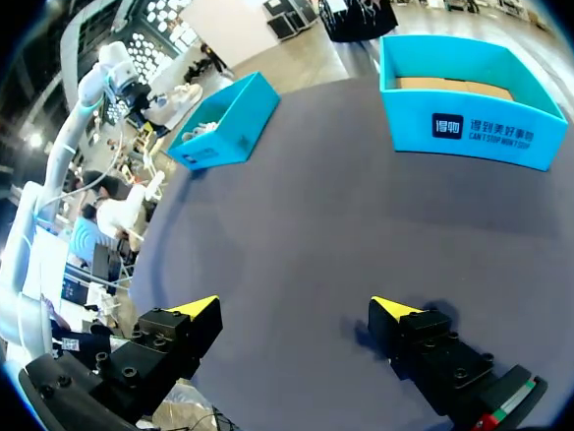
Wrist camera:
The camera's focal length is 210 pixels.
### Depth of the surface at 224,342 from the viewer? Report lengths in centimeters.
36.7cm

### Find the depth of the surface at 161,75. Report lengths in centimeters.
481.1cm

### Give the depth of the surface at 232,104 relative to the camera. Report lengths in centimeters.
51.7cm

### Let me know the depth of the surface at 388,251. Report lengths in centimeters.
28.8cm

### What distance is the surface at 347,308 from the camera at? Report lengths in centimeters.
28.4cm

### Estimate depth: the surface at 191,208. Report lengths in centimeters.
66.2cm

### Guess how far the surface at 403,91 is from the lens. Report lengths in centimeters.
22.8cm

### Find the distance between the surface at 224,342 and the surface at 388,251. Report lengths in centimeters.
37.2cm

